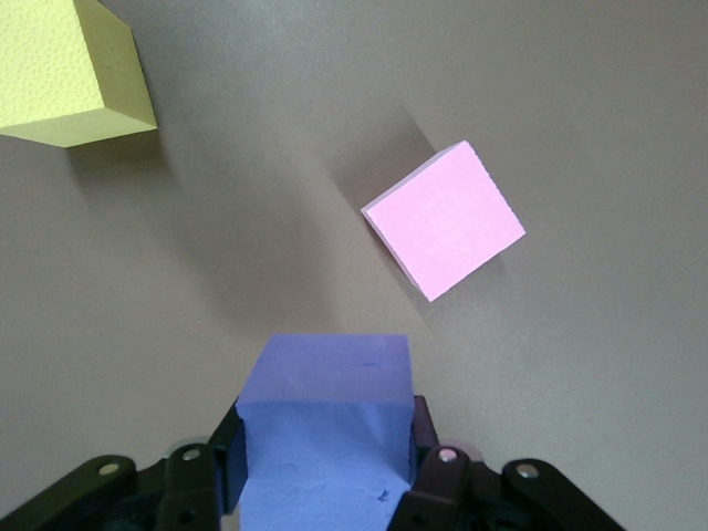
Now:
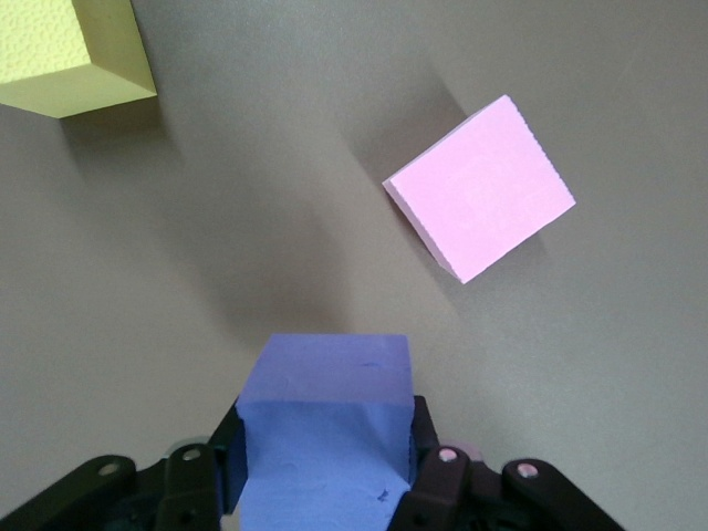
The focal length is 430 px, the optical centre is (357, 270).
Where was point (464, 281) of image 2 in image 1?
[430, 300]
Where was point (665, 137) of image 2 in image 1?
[607, 173]
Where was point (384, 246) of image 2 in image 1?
[362, 265]
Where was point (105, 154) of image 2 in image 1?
[108, 180]
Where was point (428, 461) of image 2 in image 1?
on the gripper
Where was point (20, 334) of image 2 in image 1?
[22, 346]
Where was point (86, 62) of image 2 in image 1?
[100, 106]
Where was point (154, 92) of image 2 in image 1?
[155, 126]
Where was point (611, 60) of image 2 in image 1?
[560, 106]
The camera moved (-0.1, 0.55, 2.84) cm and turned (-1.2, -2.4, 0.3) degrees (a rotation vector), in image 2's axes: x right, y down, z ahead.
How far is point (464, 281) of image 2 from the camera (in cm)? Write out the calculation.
In image 1: (430, 300)
Lens distortion: small
With the camera's turn undone = (430, 300) rotated by (1.2, 2.4, -0.3) degrees = (449, 291)
Parallax in x = 449 - 464 = -15 px
Pixels from centre = 449 - 357 = 92 px
Depth = (focal length × move right - pixels from centre × move ahead) / parallax = (430 × (-0.1) - 92 × 2.84) / (-15) = (-43 - 261.28) / (-15) = -304.28 / (-15) = 20.3 cm
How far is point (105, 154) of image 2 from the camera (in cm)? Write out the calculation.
In image 1: (108, 180)
Lens distortion: small
With the camera's turn undone = (108, 180) rotated by (1.2, 2.4, -0.3) degrees = (130, 174)
Parallax in x = 130 - 105 = 25 px
Pixels from centre = 130 - 357 = -227 px
Depth = (focal length × move right - pixels from centre × move ahead) / parallax = (430 × (-0.1) - (-227) × 2.84) / 25 = (-43 - (-644.68)) / 25 = 601.68 / 25 = 24.1 cm
